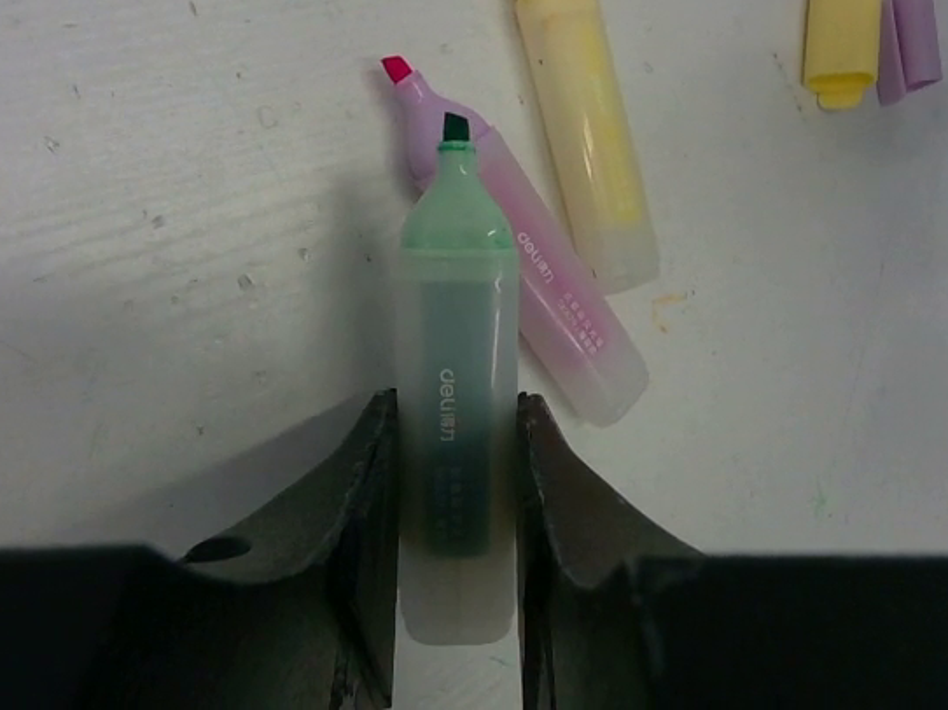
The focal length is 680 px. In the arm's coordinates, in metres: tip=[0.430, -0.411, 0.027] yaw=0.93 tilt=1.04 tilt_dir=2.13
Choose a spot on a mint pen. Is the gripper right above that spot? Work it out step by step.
Mint pen: pixel (455, 308)
Where the gripper would land: (445, 404)
Offset right in the picture ≈ -0.015 m
Offset up in the picture ≈ 0.020 m
Picture right, in the arm's axes = (cos(yaw), sin(yaw)) = (cos(0.93), sin(0.93)) = (0.598, 0.802)
Picture up, in the arm's axes = (-sin(yaw), cos(yaw)) = (-0.802, 0.598)
Move = offset right × picture right + offset up × picture up = -0.015 × (0.598, 0.802) + 0.020 × (-0.802, 0.598) = (-0.025, 0.000) m
Target = tip + move = (0.430, -0.411) + (-0.025, 0.000) = (0.405, -0.411) m
Length of the move = √((-0.025)² + 0.000²) = 0.025 m
Lined up (within 0.02 m)? 0.025 ≥ 0.02, so no
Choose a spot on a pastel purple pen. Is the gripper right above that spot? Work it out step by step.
Pastel purple pen: pixel (544, 298)
Where the gripper would land: (445, 404)
Offset right in the picture ≈ 0.019 m
Offset up in the picture ≈ 0.024 m
Picture right, in the arm's axes = (cos(yaw), sin(yaw)) = (cos(0.93), sin(0.93)) = (0.598, 0.802)
Picture up, in the arm's axes = (-sin(yaw), cos(yaw)) = (-0.802, 0.598)
Move = offset right × picture right + offset up × picture up = 0.019 × (0.598, 0.802) + 0.024 × (-0.802, 0.598) = (-0.008, 0.030) m
Target = tip + move = (0.430, -0.411) + (-0.008, 0.030) = (0.422, -0.381) m
Length of the move = √((-0.008)² + 0.030²) = 0.031 m
Lined up (within 0.02 m)? 0.031 ≥ 0.02, so no
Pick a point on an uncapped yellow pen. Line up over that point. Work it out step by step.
Uncapped yellow pen: pixel (588, 132)
Where the gripper would land: (445, 404)
Offset right in the picture ≈ 0.033 m
Offset up in the picture ≈ 0.067 m
Picture right, in the arm's axes = (cos(yaw), sin(yaw)) = (cos(0.93), sin(0.93)) = (0.598, 0.802)
Picture up, in the arm's axes = (-sin(yaw), cos(yaw)) = (-0.802, 0.598)
Move = offset right × picture right + offset up × picture up = 0.033 × (0.598, 0.802) + 0.067 × (-0.802, 0.598) = (-0.034, 0.067) m
Target = tip + move = (0.430, -0.411) + (-0.034, 0.067) = (0.396, -0.344) m
Length of the move = √((-0.034)² + 0.067²) = 0.075 m
Lined up before moving (within 0.02 m)? 0.075 ≥ 0.02, so no
